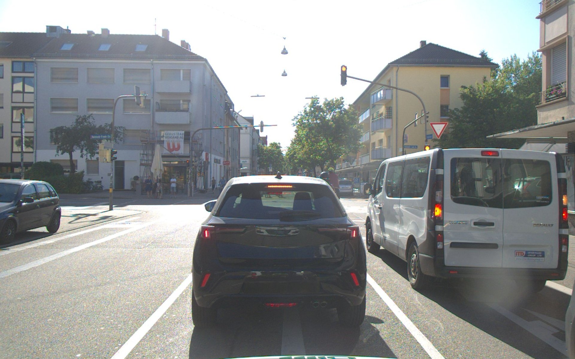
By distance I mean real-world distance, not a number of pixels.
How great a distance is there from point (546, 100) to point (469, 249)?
37.2 ft

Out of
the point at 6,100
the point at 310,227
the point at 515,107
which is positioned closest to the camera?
the point at 310,227

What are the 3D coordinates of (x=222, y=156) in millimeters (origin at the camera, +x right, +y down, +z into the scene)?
(-8875, -2483, 62073)

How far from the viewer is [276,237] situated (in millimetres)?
4508

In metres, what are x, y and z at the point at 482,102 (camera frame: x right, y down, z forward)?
(15.70, -5.82, 39.83)

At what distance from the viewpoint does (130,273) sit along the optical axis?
7.85 metres

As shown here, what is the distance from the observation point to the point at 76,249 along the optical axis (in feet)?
34.7

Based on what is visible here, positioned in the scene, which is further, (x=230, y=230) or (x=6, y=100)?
(x=6, y=100)

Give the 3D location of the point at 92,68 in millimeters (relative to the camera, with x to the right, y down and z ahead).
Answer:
(-19235, -9951, 46564)

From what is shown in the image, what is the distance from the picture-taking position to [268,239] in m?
4.54

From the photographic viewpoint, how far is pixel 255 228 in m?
4.43

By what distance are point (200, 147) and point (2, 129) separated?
19335 mm

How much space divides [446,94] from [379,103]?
22.2 feet

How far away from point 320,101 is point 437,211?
51965 millimetres

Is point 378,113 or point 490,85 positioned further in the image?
point 378,113

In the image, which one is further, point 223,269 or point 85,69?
point 85,69

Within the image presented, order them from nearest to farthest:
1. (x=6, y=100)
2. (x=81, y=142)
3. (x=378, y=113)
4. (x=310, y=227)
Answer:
1. (x=310, y=227)
2. (x=81, y=142)
3. (x=6, y=100)
4. (x=378, y=113)

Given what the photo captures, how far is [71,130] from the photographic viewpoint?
128 ft

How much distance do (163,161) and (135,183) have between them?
181 inches

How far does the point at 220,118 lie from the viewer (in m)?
59.2

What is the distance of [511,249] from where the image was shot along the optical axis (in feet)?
20.4

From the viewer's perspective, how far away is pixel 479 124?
4041 cm

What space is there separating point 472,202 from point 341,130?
46.7 metres
